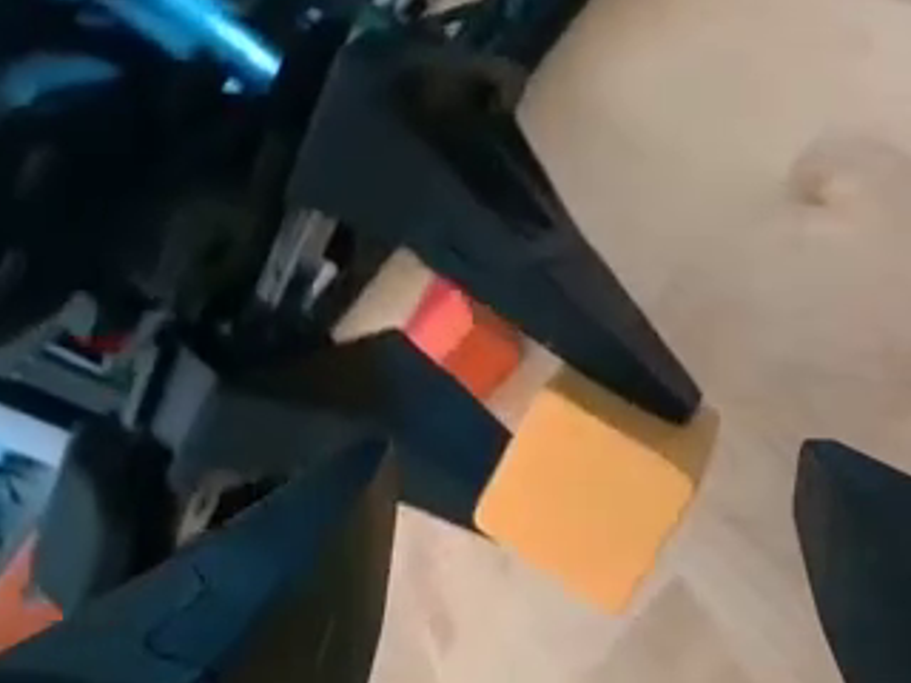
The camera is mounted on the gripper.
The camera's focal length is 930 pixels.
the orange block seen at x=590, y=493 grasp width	29 millimeters.
